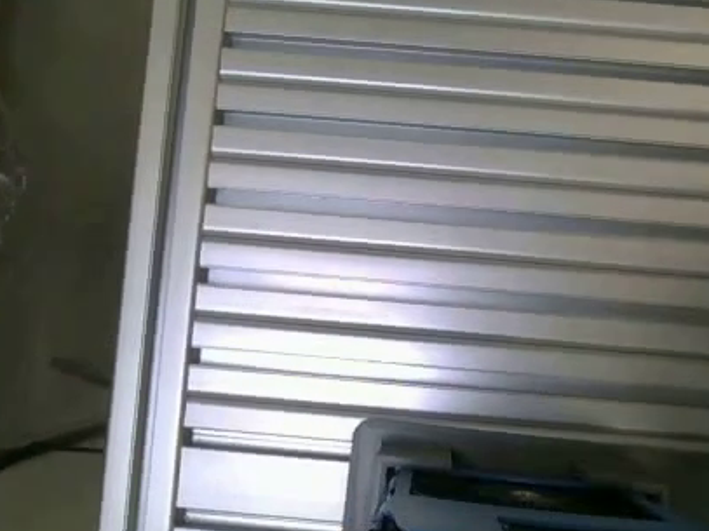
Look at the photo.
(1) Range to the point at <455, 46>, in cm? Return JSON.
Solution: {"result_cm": 34.8}
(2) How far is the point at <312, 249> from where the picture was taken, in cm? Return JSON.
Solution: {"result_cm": 34.5}
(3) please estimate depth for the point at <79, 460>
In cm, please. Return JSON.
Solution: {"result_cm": 121.3}
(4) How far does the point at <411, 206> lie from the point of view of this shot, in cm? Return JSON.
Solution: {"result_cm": 34.2}
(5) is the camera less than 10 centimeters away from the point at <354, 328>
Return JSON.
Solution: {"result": false}
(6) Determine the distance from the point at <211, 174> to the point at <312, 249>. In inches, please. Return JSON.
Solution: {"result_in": 2.5}
